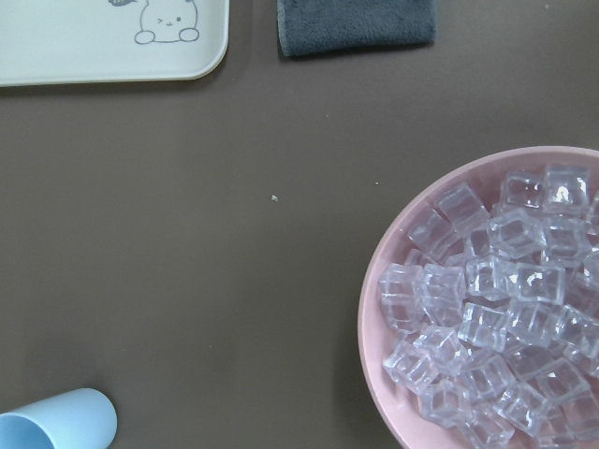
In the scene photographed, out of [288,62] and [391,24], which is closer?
[391,24]

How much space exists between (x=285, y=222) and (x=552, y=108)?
0.220 m

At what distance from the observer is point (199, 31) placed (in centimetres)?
36.9

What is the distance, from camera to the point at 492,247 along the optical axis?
269 mm

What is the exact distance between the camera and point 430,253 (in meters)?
0.278

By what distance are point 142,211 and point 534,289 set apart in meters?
0.308

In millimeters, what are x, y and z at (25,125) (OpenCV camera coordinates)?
(-256, -91, 401)

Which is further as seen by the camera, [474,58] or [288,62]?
[288,62]

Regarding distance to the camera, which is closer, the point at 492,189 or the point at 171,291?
the point at 492,189

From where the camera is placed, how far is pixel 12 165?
1.322 feet

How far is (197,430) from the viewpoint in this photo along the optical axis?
36.7cm

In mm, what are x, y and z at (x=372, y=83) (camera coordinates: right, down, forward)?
(57, -111, 345)

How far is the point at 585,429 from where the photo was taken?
0.264 metres

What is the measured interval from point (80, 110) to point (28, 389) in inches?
10.25

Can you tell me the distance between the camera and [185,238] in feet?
1.218

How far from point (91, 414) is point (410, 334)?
0.263 meters

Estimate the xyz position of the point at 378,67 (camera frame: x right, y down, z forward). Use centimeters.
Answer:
(6.2, -12.4, 34.5)

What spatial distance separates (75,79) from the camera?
1.259 feet

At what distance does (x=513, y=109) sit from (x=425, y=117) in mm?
64

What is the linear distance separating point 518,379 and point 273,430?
0.194 m

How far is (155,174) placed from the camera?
377 millimetres
